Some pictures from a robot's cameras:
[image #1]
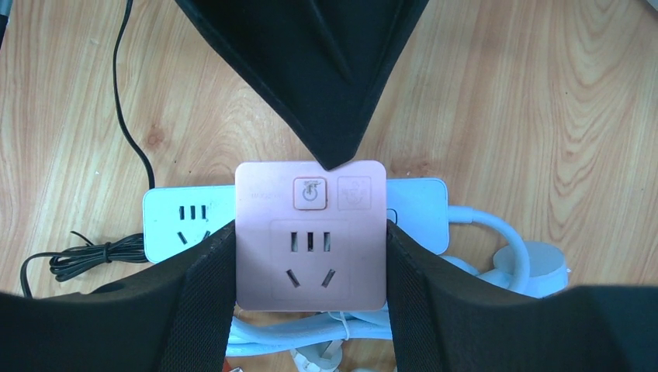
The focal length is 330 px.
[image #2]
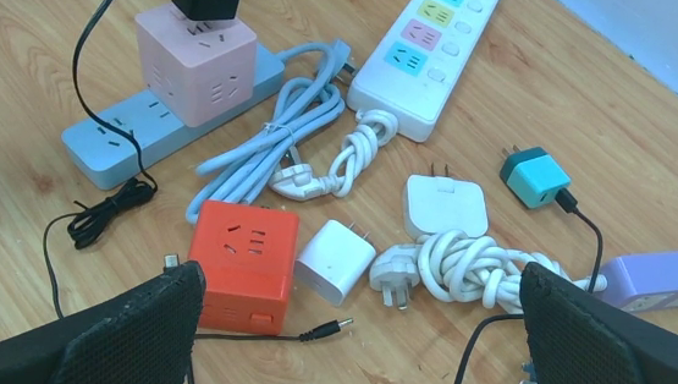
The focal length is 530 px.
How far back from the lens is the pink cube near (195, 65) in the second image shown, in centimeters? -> about 34.6 centimetres
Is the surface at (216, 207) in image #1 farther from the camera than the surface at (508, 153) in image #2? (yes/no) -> no
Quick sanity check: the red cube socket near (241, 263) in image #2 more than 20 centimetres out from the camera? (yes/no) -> yes
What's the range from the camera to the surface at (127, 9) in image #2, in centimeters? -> about 48.6 centimetres
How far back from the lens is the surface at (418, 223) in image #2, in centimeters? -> about 39.3 centimetres
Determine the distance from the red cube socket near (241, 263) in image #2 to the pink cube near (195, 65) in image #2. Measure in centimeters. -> about 13.4 centimetres
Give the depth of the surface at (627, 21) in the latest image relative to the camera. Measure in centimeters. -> about 62.0 centimetres
